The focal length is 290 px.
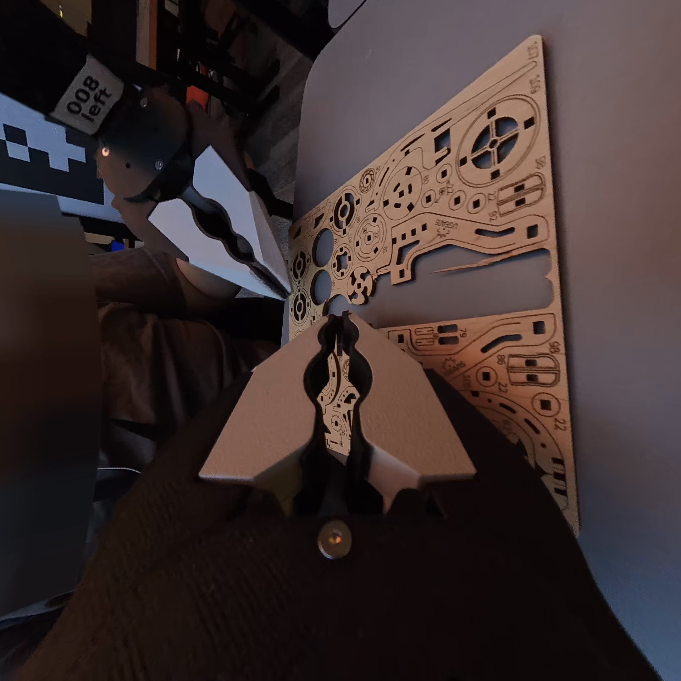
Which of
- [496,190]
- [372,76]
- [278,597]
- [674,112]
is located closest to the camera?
[278,597]

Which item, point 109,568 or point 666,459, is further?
point 666,459

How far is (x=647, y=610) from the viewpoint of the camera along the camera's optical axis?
7.7 cm

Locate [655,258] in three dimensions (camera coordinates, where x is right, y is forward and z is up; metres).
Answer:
(0.085, 0.077, 0.022)

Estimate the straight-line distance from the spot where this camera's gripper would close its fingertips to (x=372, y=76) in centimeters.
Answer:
14.0

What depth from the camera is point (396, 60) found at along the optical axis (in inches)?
5.92

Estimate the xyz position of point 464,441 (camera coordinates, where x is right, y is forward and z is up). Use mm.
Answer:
(31, 72, -25)

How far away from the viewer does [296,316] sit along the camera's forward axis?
22.6cm

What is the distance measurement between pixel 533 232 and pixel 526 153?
0.028m

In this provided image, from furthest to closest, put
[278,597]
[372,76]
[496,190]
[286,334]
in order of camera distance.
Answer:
1. [286,334]
2. [372,76]
3. [496,190]
4. [278,597]

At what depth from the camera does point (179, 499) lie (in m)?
0.060

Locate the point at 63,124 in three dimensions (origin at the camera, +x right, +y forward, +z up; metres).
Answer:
(-0.161, 0.166, 0.125)

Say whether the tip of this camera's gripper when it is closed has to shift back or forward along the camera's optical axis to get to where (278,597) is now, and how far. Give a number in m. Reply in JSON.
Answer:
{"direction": "back", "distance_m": 0.110}

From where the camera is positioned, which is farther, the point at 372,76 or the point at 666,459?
the point at 372,76

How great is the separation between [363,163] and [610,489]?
0.183 m

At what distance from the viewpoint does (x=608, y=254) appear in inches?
3.33

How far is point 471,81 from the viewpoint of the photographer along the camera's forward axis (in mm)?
118

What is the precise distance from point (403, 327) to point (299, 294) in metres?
0.107

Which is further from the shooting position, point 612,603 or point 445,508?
point 612,603

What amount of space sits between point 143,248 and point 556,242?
0.482m

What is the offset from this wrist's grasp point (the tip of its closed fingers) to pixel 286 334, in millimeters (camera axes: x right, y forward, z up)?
(-44, 91, -8)

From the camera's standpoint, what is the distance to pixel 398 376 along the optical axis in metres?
0.093

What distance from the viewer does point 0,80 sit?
0.422 feet

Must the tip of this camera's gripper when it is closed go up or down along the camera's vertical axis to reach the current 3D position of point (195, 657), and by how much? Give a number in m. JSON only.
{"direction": "down", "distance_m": 0.056}

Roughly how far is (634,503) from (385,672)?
3.43 inches

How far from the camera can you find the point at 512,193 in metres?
0.103

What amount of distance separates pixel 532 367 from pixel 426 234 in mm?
72
